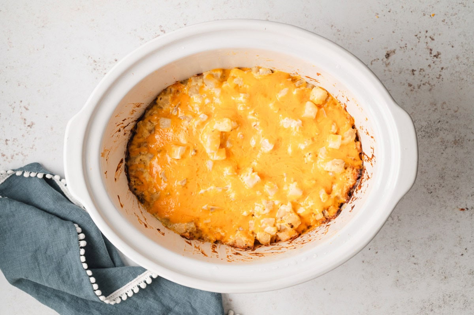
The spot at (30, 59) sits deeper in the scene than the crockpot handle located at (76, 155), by 6 in.
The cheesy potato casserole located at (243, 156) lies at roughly 21 in from the camera.
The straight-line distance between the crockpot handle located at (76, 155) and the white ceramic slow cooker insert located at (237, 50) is 7 in.
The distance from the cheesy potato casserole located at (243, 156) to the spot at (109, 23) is 9 in.
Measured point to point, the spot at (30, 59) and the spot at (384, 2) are 17 in apart.
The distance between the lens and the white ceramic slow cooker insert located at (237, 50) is 19 in.
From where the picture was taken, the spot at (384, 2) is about 23 in away.
